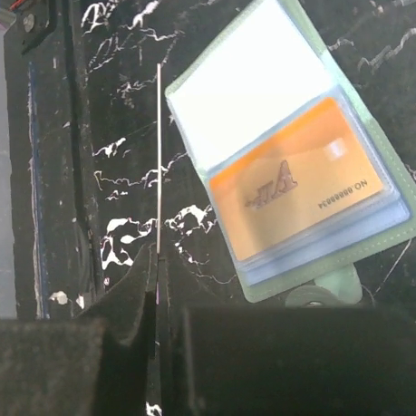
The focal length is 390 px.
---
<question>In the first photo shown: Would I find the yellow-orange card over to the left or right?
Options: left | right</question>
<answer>right</answer>
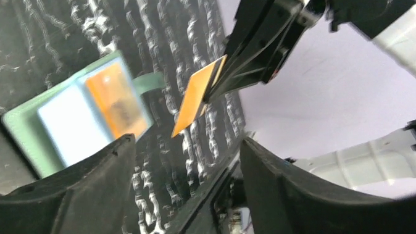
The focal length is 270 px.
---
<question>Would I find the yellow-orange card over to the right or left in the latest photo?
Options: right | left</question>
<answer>left</answer>
